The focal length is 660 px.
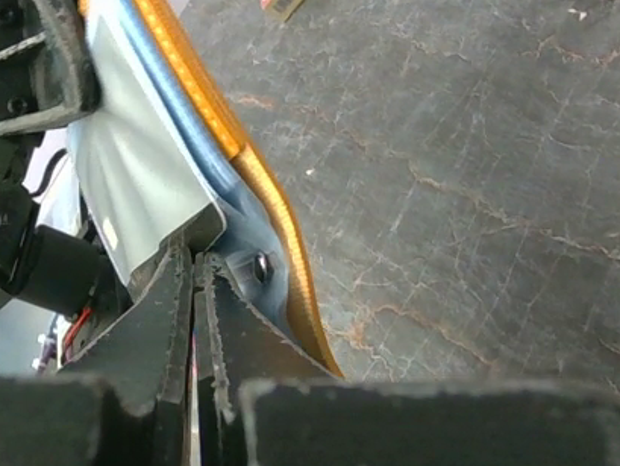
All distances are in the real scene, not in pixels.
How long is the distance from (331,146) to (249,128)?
0.099 meters

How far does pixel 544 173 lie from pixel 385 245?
0.074 metres

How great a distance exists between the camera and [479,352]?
24.0 cm

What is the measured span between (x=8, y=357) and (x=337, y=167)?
48.7 cm

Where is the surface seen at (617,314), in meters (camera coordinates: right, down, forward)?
(0.088, 0.023, 0.210)

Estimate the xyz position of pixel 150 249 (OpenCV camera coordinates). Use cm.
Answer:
(-3.9, 0.4, 15.8)

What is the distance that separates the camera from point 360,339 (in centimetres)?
28.6

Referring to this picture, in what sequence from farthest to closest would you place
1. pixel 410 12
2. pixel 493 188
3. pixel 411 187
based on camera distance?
pixel 410 12
pixel 411 187
pixel 493 188

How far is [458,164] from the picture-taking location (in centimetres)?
27.9

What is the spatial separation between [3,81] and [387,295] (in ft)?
0.565

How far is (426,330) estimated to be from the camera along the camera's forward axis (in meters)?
0.261

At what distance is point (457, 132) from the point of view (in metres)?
0.287

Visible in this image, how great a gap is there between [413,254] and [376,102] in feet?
0.309

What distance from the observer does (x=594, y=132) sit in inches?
9.35

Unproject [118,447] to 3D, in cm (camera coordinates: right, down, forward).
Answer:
(-1.2, 1.3, 3.9)

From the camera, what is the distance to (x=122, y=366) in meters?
0.080

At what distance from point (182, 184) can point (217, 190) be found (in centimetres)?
1.1

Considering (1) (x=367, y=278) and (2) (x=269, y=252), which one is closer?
(2) (x=269, y=252)

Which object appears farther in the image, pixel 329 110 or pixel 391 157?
pixel 329 110

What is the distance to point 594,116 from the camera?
9.44 inches

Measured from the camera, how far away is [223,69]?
50.6 cm

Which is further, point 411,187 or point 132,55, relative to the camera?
point 411,187

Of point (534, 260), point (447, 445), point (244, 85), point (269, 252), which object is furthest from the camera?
point (244, 85)
